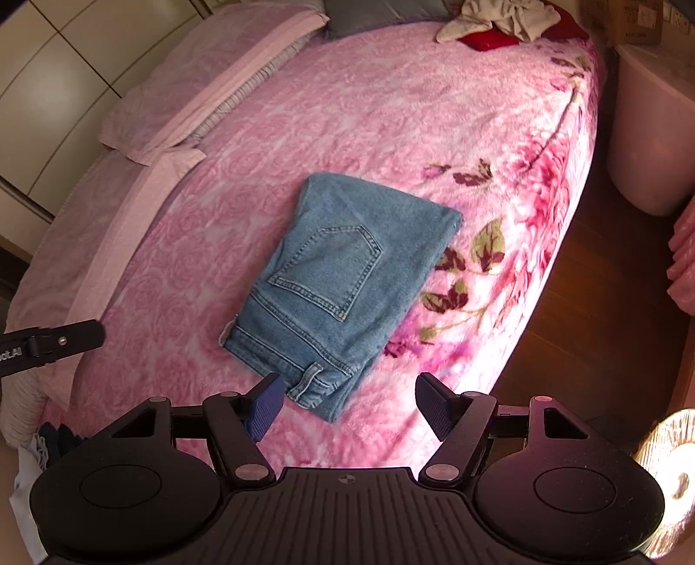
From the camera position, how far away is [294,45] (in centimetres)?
74.8

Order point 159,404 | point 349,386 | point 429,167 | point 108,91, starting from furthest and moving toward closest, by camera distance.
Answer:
point 108,91 > point 429,167 > point 349,386 > point 159,404

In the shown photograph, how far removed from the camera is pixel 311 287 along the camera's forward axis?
1.400ft

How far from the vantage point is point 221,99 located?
2.271 ft

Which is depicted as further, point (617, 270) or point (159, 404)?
point (617, 270)

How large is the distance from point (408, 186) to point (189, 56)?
0.819 metres

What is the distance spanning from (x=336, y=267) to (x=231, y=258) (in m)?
0.249

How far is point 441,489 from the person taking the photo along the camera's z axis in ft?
0.179

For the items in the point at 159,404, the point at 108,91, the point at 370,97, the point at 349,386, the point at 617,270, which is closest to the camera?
the point at 159,404

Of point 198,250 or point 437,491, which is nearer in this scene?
point 437,491

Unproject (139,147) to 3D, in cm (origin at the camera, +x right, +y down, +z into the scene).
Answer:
(-54.0, -40.5, 64.2)

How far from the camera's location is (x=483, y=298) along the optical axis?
39.4 cm

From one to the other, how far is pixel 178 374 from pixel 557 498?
602 mm

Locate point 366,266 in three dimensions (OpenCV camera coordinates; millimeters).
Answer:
(27, -51, 441)

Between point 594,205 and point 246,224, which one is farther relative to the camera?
point 594,205

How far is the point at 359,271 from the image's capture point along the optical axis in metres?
0.438

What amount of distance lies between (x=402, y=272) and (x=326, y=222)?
142mm

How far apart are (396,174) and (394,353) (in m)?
0.310

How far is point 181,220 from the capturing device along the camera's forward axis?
2.244 ft

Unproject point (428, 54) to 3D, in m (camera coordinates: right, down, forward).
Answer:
(0.214, -0.654, 0.644)

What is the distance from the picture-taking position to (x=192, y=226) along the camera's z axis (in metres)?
0.662

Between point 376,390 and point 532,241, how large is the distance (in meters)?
0.300

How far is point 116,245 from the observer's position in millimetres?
610
